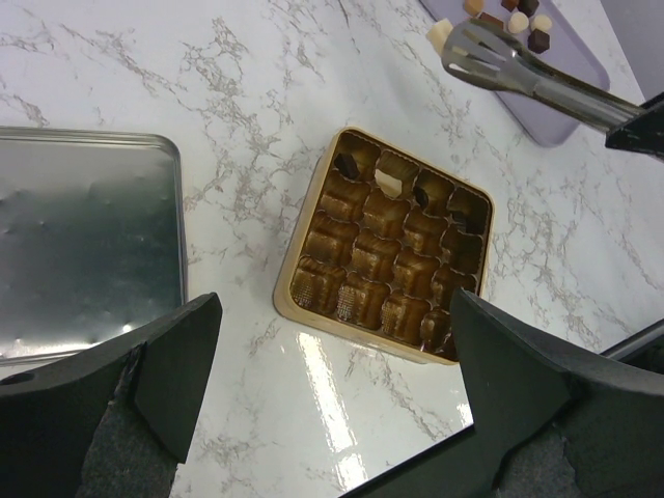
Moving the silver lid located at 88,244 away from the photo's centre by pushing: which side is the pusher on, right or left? right
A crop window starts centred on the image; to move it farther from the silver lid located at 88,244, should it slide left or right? right
